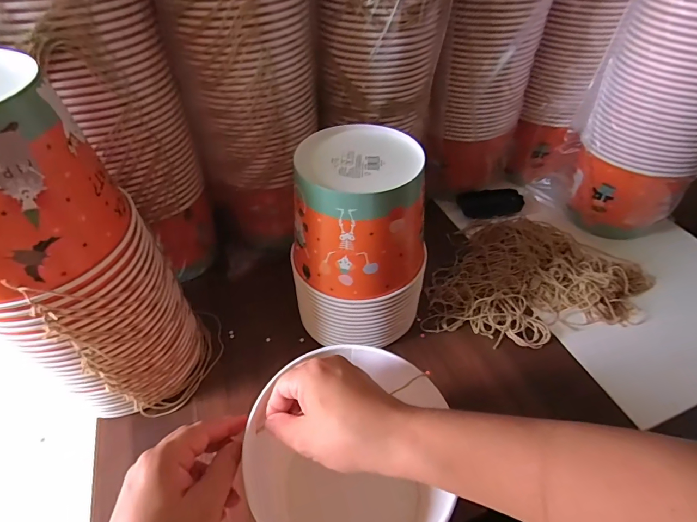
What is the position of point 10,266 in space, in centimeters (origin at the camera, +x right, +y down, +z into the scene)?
(-24.7, 0.4, 28.4)

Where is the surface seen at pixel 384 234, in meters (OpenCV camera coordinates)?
(0.035, -0.026, 0.378)

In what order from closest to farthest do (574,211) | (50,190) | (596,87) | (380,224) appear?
(50,190) < (380,224) < (596,87) < (574,211)

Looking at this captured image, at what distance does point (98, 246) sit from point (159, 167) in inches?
6.68

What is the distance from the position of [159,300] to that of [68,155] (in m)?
0.17

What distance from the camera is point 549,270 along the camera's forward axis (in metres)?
0.55

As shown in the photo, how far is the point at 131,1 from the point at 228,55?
0.311ft

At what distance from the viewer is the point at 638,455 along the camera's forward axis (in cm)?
20.8

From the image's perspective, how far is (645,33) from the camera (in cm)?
47.7

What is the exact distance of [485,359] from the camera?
19.57 inches

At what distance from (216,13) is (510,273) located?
0.48 m

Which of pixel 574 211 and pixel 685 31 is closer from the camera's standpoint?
pixel 685 31

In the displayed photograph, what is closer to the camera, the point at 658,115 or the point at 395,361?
the point at 395,361

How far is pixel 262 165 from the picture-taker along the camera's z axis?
0.51m

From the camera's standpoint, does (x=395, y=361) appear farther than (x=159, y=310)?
No

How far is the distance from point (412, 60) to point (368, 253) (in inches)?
10.76

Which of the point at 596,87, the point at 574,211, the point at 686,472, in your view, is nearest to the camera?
the point at 686,472

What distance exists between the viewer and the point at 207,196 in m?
0.56

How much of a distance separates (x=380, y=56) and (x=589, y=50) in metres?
0.33

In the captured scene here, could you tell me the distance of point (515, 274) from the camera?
55.9cm

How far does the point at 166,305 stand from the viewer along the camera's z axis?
0.43 metres

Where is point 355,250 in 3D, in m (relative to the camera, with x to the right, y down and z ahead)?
(0.007, -0.010, 0.384)

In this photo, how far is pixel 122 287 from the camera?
14.31 inches
